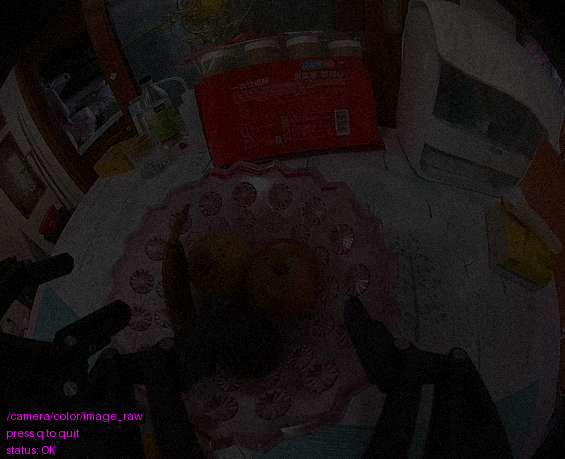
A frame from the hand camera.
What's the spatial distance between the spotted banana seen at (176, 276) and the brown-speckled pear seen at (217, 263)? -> 4.6 centimeters
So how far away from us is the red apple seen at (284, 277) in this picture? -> 15.8 centimeters
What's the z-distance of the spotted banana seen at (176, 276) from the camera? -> 18.5 centimeters
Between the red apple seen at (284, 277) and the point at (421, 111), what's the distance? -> 27.5 centimeters
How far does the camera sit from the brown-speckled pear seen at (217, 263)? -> 18.0 centimeters
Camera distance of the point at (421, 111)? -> 20.4 centimeters
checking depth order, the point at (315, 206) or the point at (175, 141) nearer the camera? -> the point at (315, 206)
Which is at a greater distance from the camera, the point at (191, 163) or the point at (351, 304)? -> the point at (191, 163)
